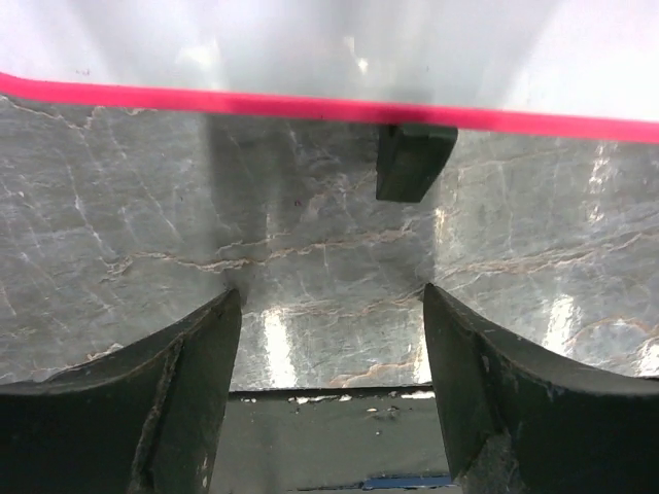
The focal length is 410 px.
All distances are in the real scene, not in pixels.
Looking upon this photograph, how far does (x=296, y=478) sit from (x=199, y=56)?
190 millimetres

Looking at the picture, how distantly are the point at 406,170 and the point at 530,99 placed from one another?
0.052m

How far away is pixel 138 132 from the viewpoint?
0.123m

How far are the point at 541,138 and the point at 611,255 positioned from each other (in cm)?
5.5

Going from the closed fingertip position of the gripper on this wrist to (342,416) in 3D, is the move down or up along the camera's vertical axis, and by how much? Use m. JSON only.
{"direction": "down", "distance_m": 0.056}

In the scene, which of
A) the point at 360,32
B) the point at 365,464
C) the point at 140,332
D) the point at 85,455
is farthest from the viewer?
the point at 365,464

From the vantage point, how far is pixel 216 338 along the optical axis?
0.116 meters

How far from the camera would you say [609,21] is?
0.360 feet

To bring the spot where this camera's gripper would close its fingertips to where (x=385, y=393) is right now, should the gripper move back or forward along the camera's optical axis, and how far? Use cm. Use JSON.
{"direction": "forward", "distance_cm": 2.7}

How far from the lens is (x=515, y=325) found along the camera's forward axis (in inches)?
6.25

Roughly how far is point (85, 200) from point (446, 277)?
12.7 centimetres

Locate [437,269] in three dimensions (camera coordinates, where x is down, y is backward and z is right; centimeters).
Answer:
(0.8, -14.6, 3.7)

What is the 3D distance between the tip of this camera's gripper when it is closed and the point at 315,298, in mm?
6

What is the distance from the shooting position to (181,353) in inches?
3.60

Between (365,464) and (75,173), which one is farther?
(365,464)

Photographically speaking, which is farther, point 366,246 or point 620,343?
point 620,343

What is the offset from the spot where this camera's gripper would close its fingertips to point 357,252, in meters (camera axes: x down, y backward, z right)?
(-0.018, 0.006, 0.010)

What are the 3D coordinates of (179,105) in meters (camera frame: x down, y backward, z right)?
(-0.042, -0.119, -0.046)

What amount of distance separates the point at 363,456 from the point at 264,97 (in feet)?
0.546

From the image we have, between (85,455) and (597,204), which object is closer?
(85,455)

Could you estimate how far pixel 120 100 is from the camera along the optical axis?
0.118 metres

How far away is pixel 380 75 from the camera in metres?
0.116

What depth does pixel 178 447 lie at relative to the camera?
89 millimetres

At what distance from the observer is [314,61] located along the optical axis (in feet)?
0.374

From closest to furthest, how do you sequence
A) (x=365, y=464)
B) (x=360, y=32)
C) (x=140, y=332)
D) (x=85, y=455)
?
(x=85, y=455) → (x=360, y=32) → (x=140, y=332) → (x=365, y=464)

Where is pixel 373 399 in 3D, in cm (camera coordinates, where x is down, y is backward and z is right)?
(6.6, -17.6, 1.6)

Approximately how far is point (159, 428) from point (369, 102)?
99mm
